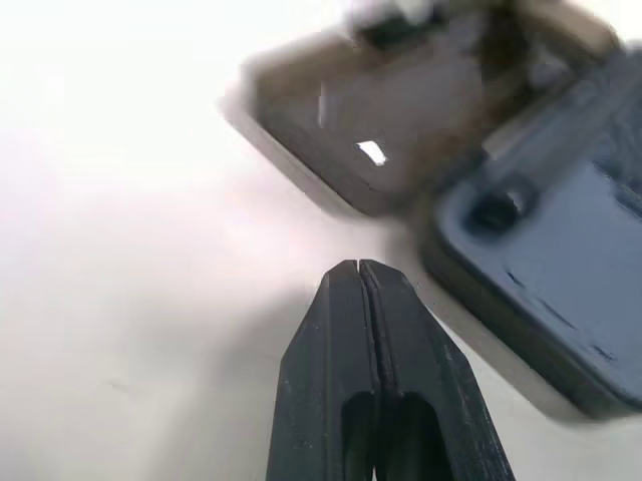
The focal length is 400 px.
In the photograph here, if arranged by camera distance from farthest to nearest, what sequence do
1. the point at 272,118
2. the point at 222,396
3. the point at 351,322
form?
the point at 272,118, the point at 222,396, the point at 351,322

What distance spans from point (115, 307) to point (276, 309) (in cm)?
4.1

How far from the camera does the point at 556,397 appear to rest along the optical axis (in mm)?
103

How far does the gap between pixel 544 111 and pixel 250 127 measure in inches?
4.19

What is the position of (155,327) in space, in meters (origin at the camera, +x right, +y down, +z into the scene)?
(-0.041, 0.021, 0.099)

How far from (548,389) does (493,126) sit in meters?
0.10

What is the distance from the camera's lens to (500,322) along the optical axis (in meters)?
0.10

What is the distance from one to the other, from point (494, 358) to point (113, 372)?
0.10 m

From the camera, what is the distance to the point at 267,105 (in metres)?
0.14

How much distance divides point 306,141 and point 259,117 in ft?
0.07

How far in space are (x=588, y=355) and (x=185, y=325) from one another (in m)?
0.10

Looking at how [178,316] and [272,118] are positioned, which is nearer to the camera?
[178,316]

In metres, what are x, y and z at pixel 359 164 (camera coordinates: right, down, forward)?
(0.013, -0.026, 0.129)

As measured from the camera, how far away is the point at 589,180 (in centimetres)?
12.7

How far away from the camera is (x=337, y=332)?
6.6 centimetres

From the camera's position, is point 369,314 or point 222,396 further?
point 222,396

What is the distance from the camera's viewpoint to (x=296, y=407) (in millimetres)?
57

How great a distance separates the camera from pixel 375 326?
6.7 cm

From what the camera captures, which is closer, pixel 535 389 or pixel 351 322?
pixel 351 322

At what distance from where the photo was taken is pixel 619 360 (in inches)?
3.71

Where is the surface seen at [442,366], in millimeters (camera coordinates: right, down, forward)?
(20, 19, 63)

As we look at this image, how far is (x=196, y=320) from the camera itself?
0.10 metres

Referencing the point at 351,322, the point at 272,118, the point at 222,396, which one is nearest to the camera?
the point at 351,322
